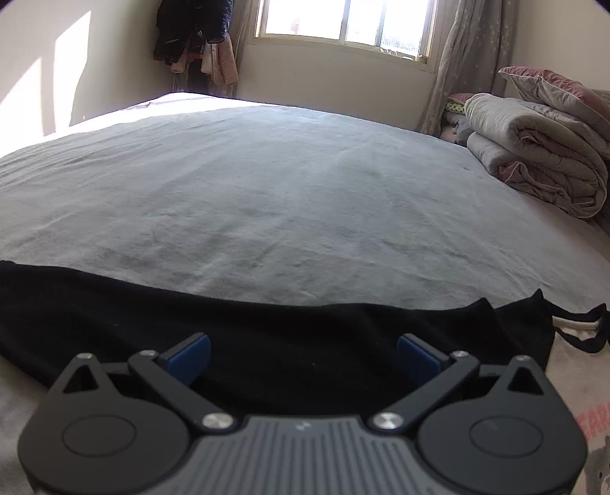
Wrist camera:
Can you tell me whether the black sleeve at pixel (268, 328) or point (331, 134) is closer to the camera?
the black sleeve at pixel (268, 328)
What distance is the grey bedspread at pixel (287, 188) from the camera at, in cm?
approx. 38.6 cm
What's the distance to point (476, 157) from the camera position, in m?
approx. 0.983 m
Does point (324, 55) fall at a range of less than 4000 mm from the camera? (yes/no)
yes
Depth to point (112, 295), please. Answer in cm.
approx. 17.4 cm
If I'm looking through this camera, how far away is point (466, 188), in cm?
approx. 56.3 cm
